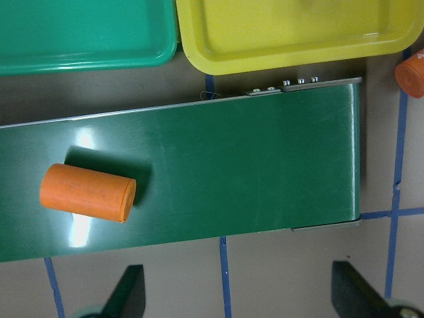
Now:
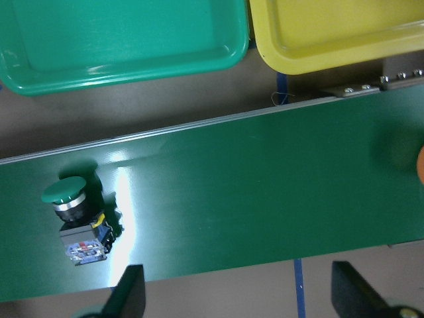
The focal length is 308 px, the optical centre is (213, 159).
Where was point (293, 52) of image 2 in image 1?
[217, 56]
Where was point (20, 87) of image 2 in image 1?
out of view
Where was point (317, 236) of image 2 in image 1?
[229, 217]
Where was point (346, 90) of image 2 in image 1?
[254, 90]
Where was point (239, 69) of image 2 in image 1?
[172, 69]
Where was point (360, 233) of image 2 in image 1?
[266, 216]
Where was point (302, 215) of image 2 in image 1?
[216, 198]
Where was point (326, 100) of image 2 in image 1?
[236, 97]
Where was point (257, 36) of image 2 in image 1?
[183, 40]
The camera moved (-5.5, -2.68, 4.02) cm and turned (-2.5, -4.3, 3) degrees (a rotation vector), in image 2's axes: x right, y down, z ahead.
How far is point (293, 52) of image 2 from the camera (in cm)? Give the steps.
Same point in image 1: (217, 56)
Lens distortion: small
Without the rotation = (217, 56) rotated by (2.5, 4.3, -3) degrees = (235, 40)
Shift in x = 235 − 293 = -58 px
Pixels from centre = 235 − 213 = 22 px
Depth = (focal length × move right − pixels from centre × move ahead) ÷ shift = (308 × (-5.5) − 22 × 4.02) ÷ (-58) = (-1694 − 88.44) ÷ (-58) = -1782.44 ÷ (-58) = 30.7 cm
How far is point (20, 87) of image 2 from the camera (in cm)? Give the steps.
Same point in image 1: out of view, so can't triangulate
Depth ≈ 30.9 cm
